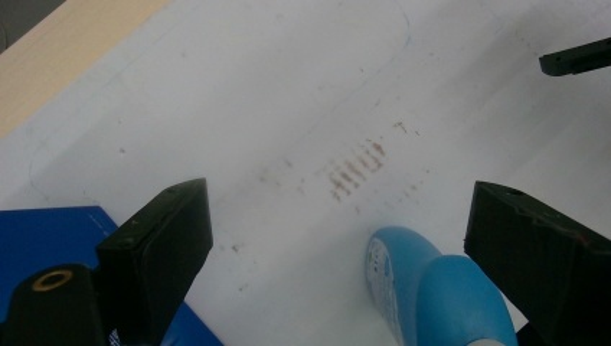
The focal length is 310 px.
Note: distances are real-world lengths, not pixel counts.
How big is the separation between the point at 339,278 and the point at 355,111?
6.90 inches

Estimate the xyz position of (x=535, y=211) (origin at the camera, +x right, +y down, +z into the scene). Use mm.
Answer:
(55, 9, 74)

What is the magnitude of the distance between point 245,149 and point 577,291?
294 millimetres

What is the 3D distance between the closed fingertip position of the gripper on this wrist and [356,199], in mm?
218

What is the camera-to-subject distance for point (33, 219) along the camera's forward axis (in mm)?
237

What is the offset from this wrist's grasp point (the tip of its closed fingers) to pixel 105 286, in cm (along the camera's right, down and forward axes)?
(-5.0, 1.5, -5.1)

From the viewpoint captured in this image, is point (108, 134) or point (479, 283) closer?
point (479, 283)

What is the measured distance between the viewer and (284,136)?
32.7 cm

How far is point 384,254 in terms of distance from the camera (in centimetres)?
26.0

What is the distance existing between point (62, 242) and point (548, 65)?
1.297 ft

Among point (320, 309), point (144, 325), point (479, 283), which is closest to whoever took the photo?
point (144, 325)

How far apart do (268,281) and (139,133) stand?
206 mm

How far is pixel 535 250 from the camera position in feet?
0.23

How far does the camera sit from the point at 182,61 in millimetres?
328

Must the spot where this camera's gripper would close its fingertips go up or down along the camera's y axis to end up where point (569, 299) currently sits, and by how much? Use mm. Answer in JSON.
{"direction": "down", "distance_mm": 18}

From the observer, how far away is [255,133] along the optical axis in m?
0.33

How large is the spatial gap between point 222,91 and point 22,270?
0.714ft

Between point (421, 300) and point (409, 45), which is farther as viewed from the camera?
point (409, 45)

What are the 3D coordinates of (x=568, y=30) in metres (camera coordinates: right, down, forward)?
(0.279, -0.151, 0.330)

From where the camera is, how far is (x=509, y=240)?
0.258 feet

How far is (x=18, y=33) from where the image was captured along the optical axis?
0.34 m

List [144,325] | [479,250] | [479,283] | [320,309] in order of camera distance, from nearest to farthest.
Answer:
1. [144,325]
2. [479,250]
3. [479,283]
4. [320,309]

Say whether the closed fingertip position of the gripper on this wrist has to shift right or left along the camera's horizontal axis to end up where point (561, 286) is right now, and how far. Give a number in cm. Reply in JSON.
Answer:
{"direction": "right", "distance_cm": 4.3}

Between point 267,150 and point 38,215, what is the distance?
198 mm

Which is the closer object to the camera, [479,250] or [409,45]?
[479,250]

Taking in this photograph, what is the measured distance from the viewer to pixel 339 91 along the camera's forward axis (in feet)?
1.08

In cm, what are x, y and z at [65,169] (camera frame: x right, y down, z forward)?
(-25.2, -0.4, 32.5)
